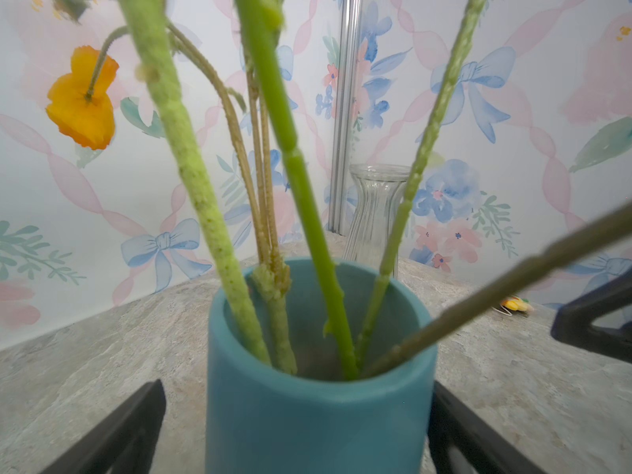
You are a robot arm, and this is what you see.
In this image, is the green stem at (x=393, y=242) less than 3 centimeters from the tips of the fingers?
No
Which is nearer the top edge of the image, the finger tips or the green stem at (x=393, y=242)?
The green stem at (x=393, y=242).
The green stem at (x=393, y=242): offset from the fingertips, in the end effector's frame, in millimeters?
40 millimeters right, then 43 millimeters up, then 28 millimeters forward.
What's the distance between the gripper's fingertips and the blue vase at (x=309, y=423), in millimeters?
38 millimeters.
